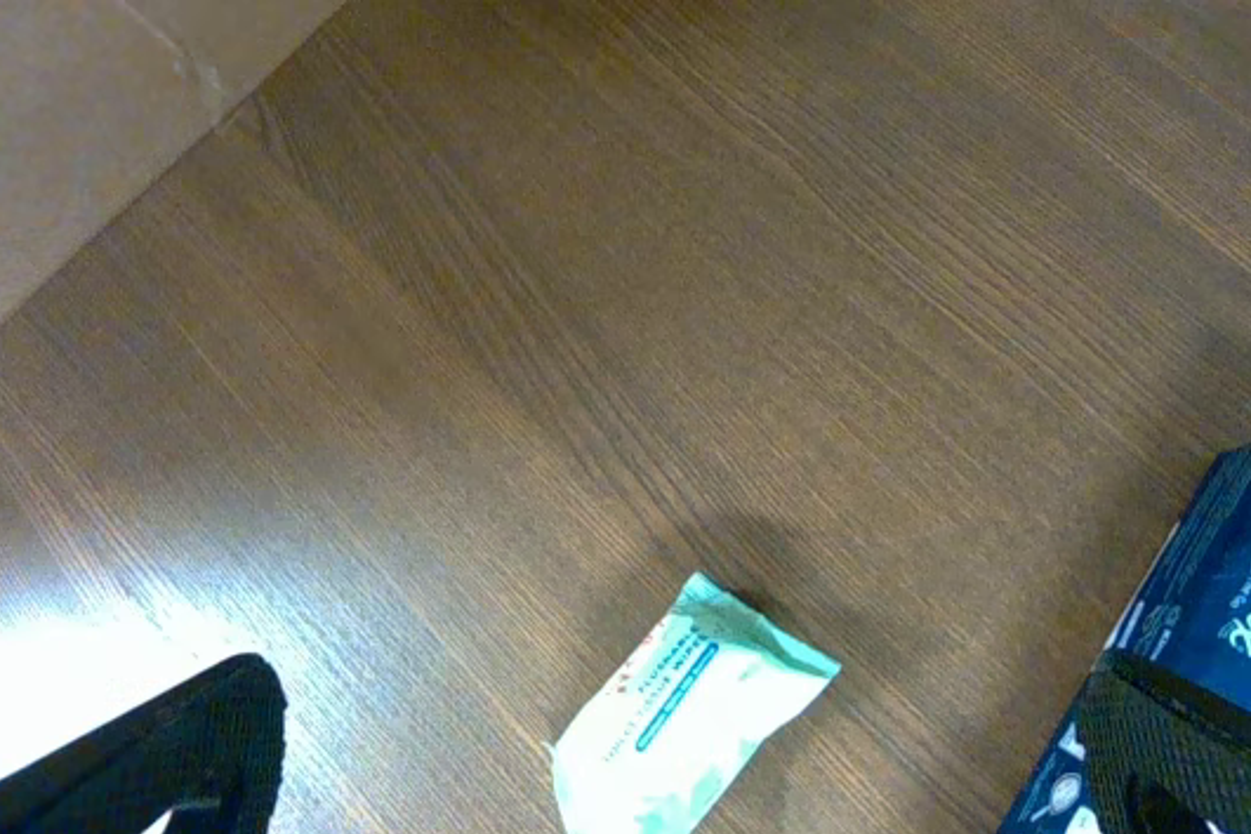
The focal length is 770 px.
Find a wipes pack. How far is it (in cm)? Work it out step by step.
Pixel: (717, 679)
Edges: (612, 676), (731, 775)
Span in the image = √((731 − 612)² + (775 − 676)²) = 155 px
Physical span ≈ 6.0 cm
Depth = focal length × physical span / span in the image = 770 × 6.0 / 155 = 29.8 cm
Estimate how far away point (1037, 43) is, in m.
0.377
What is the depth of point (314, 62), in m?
0.421
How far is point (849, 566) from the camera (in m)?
0.335
